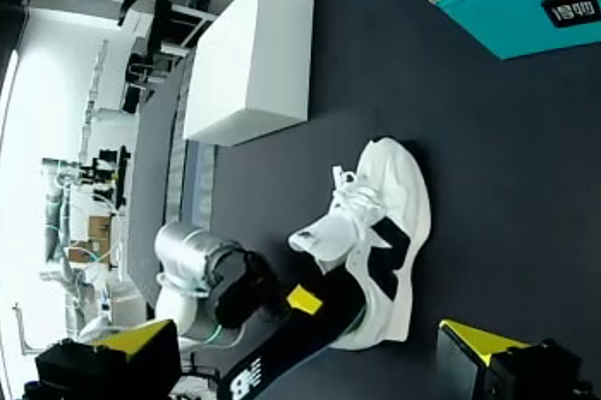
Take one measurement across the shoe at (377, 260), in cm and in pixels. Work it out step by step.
True span: about 25.1 cm
Opposite edges: (337, 166), (408, 332)
Span in the image = sqrt((408 - 337)^2 + (332 - 166)^2) = 181 px
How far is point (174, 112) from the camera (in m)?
1.643
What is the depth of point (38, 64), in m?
3.560
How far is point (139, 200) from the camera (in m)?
2.143
